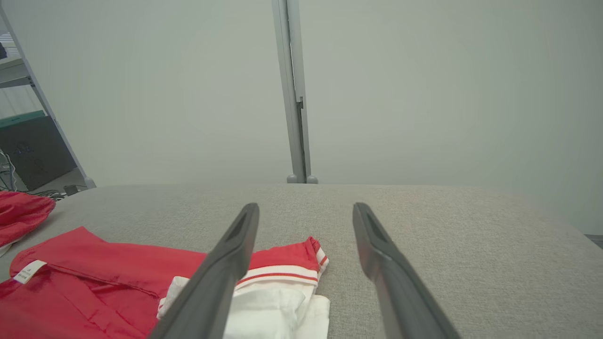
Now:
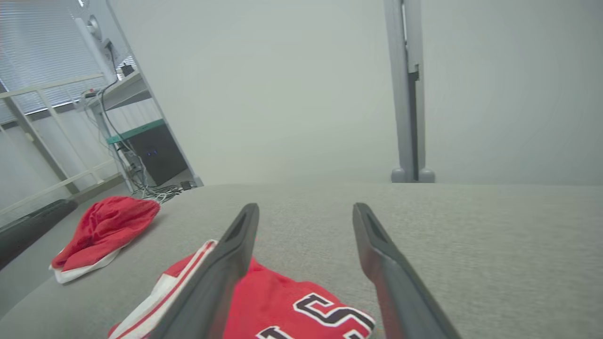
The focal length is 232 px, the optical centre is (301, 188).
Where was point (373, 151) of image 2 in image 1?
[272, 160]
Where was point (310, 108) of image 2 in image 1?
[218, 119]
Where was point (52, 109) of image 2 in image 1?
out of view
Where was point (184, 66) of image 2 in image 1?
[83, 61]
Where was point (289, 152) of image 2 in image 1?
[198, 157]
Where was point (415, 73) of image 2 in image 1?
[300, 103]
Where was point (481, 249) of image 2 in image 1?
[312, 217]
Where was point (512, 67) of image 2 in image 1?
[360, 107]
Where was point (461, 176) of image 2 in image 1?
[334, 182]
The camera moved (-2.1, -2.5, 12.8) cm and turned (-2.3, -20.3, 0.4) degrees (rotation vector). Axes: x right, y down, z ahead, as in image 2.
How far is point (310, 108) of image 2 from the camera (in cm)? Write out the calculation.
In image 1: (218, 119)
Lens distortion: small
Corrected for the turn = (218, 119) rotated by (2.3, 20.3, -0.4) degrees = (303, 113)
Shift in x = 303 - 310 = -7 px, too small to triangulate
Estimated depth: about 70.0 cm
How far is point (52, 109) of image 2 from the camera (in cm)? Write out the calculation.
In image 1: out of view, so can't triangulate
Estimated depth: about 221.7 cm
